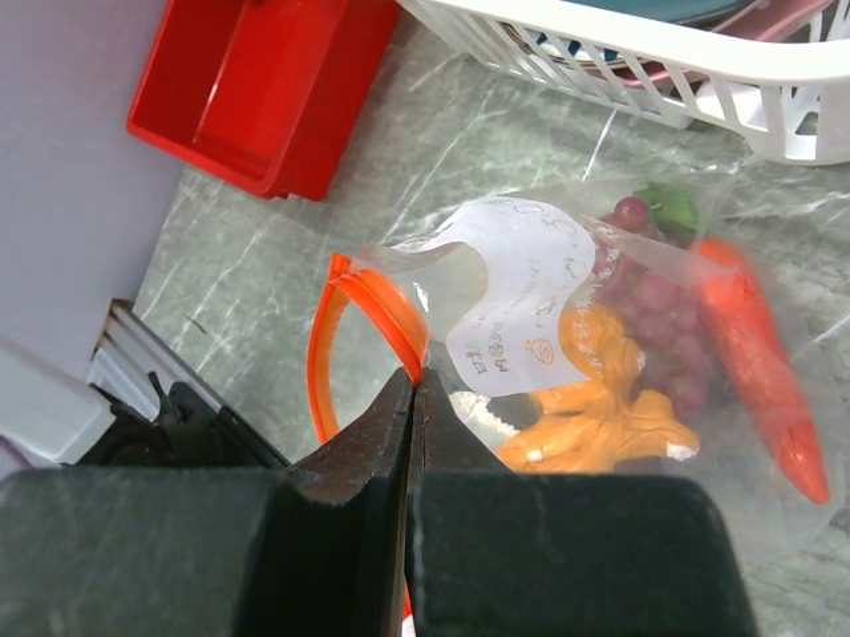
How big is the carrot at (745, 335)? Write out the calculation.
True size ≈ 15.4 cm
Edge pixels: (707, 238), (810, 499)
Apparent size = √((810 − 707)² + (499 − 238)²) = 281 px
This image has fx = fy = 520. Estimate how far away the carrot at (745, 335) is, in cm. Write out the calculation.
Distance = focal length × true size ÷ apparent size = 520 × 15.4 ÷ 281 = 28.5 cm
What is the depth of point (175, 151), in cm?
53.1
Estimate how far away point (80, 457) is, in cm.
41.0
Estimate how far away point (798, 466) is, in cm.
27.1
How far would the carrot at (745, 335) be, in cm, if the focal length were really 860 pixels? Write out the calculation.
Distance = focal length × true size ÷ apparent size = 860 × 15.4 ÷ 281 = 47.1 cm
